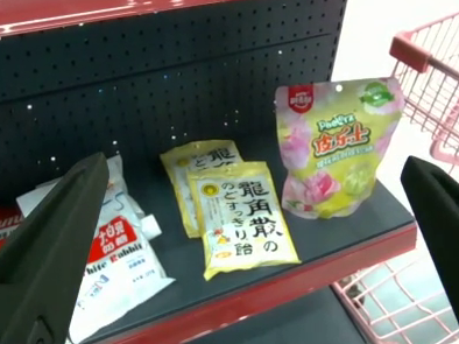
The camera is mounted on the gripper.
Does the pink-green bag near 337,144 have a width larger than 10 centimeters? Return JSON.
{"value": true}
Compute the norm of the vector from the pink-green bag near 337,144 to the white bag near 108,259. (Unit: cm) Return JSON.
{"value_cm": 33.9}
